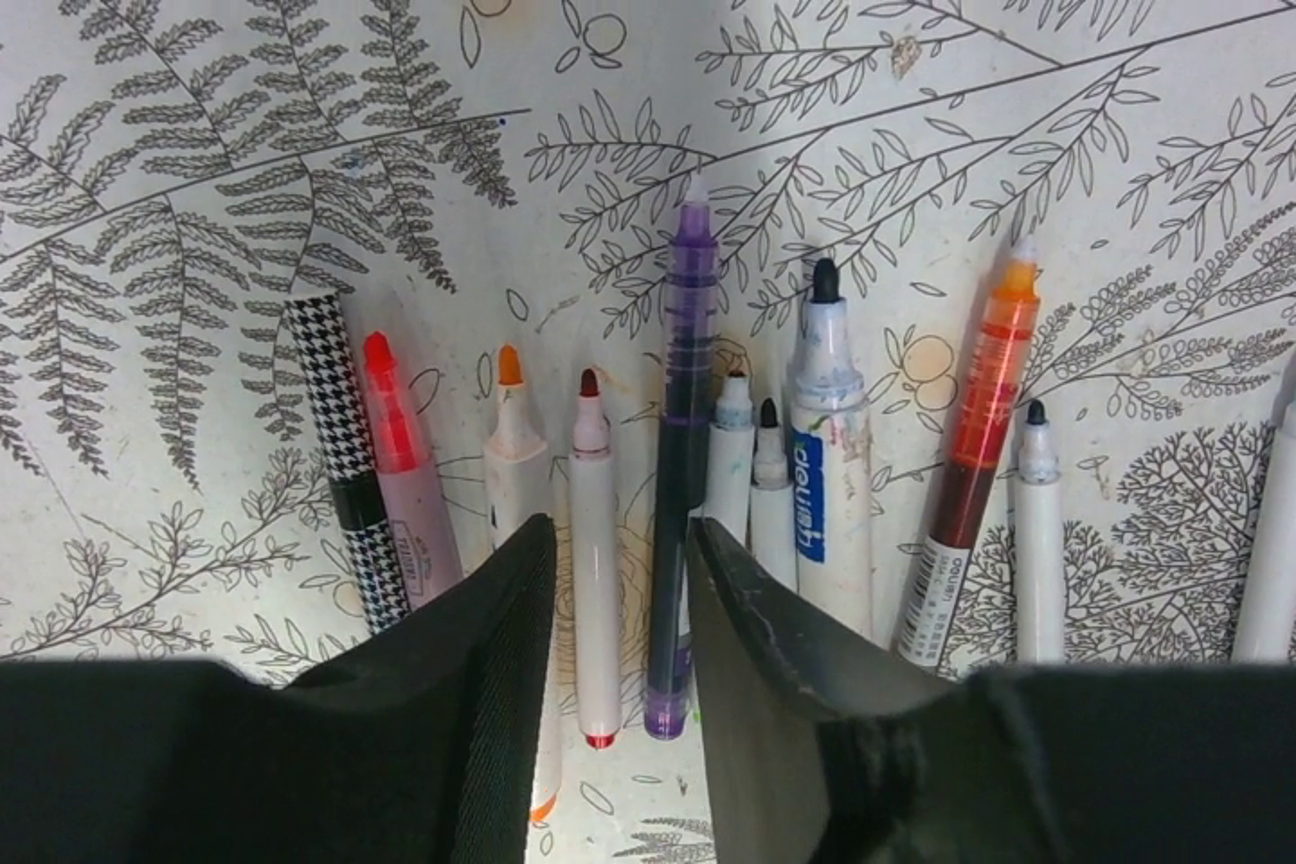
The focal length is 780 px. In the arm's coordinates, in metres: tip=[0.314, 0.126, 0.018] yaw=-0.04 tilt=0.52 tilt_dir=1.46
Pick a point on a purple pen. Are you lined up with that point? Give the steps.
Purple pen: at (690, 278)
Spot straight below the gripper: (619, 507)
Gap right in the picture ≈ 0.013 m
Gap up in the picture ≈ 0.048 m
Picture right, in the arm's axes = (cos(yaw), sin(yaw)) = (cos(-0.04), sin(-0.04)) = (0.999, -0.040)
Picture up, in the arm's axes = (-sin(yaw), cos(yaw)) = (0.040, 0.999)
Move = gap right × picture right + gap up × picture up = 0.013 × (0.999, -0.040) + 0.048 × (0.040, 0.999) = (0.015, 0.047) m
Goal = tip + move = (0.314, 0.126) + (0.015, 0.047) = (0.329, 0.173) m
Length of the move = √(0.015² + 0.047²) = 0.049 m
Lined up (within 0.02 m)? 0.049 ≥ 0.02, so no
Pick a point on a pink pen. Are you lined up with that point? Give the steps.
Pink pen: at (404, 454)
Spot straight below the gripper: (619, 507)
Gap right in the picture ≈ -0.042 m
Gap up in the picture ≈ 0.016 m
Picture right, in the arm's axes = (cos(yaw), sin(yaw)) = (cos(-0.04), sin(-0.04)) = (0.999, -0.040)
Picture up, in the arm's axes = (-sin(yaw), cos(yaw)) = (0.040, 0.999)
Move = gap right × picture right + gap up × picture up = -0.042 × (0.999, -0.040) + 0.016 × (0.040, 0.999) = (-0.041, 0.018) m
Goal = tip + move = (0.314, 0.126) + (-0.041, 0.018) = (0.273, 0.144) m
Length of the move = √((-0.041)² + 0.018²) = 0.045 m
Lined up (within 0.02 m)? 0.045 ≥ 0.02, so no
